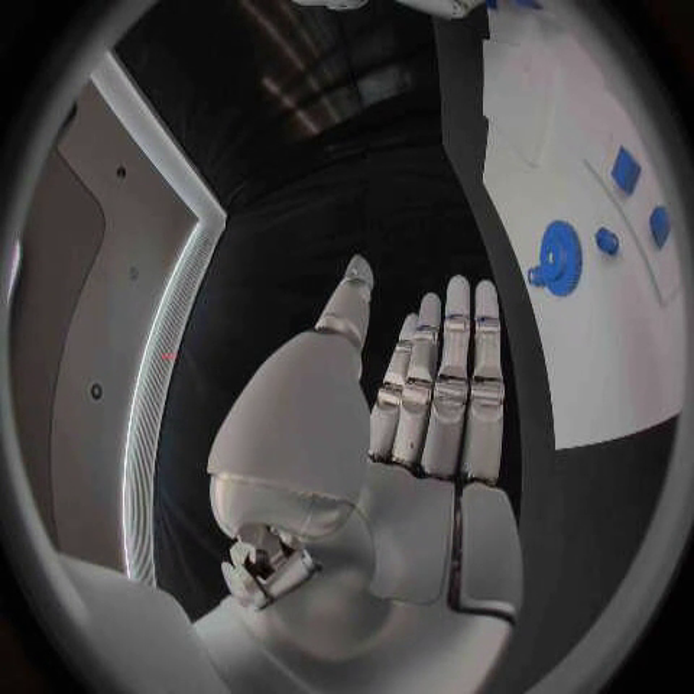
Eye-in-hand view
- pixel x=208, y=315 compared to pixel x=266, y=300, nearer: pixel x=266, y=300
- pixel x=246, y=198 or pixel x=187, y=389 farther away: pixel x=246, y=198
- pixel x=288, y=204 camera range (cm): 112.0
- camera-to-pixel x=230, y=146 distance (cm): 104.2
- camera depth of pixel x=431, y=194 (cm): 75.8
